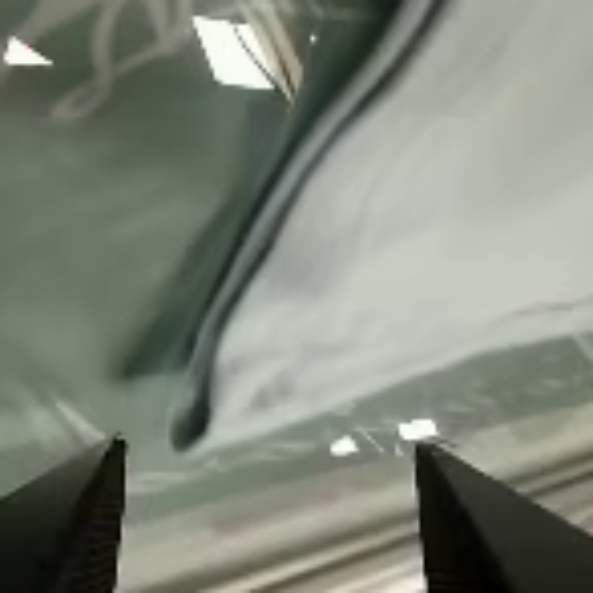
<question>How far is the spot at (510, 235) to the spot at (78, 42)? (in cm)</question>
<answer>Looks like 12.1cm.</answer>
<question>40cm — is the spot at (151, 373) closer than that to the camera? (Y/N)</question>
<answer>Y</answer>
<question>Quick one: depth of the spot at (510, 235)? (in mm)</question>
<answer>Depth: 214mm.</answer>
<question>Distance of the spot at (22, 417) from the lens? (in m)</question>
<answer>Roughly 0.177m from the viewpoint.</answer>
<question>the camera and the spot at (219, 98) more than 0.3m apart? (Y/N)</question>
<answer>N</answer>
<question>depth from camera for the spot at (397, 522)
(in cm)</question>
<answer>Depth: 35.0cm.</answer>
